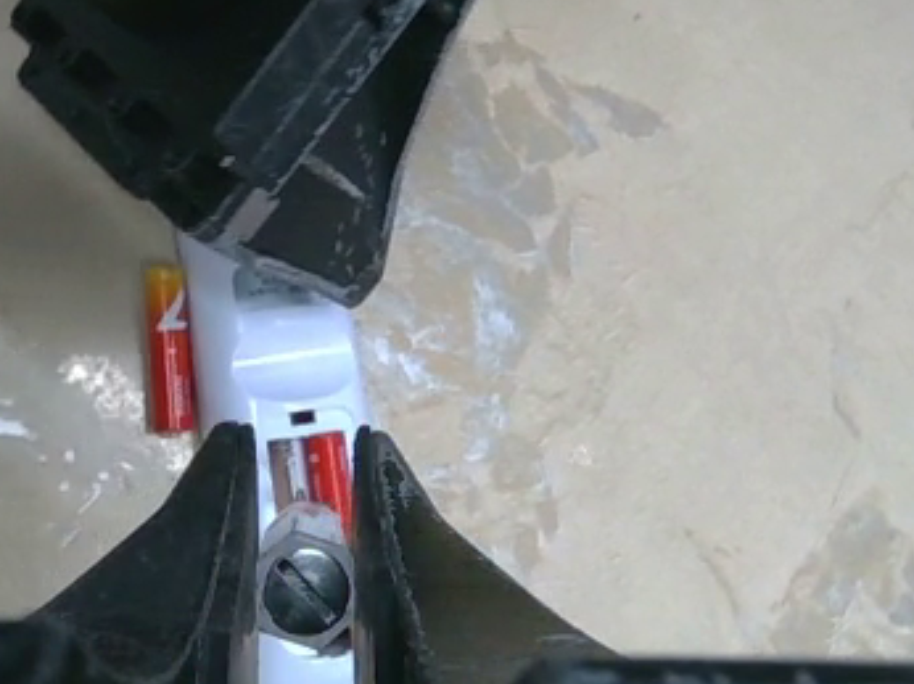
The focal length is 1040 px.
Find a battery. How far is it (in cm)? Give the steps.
Location: (173, 402)
Edge pixels: (161, 264), (175, 435)
Apparent span = √((175 − 161)² + (435 − 264)²) = 172 px
Actual span ≈ 4.5 cm
Distance from the camera = focal length × actual span ÷ apparent span = 1040 × 4.5 ÷ 172 = 27.2 cm
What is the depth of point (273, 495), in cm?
26.3
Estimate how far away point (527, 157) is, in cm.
32.6
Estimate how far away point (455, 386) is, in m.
0.306
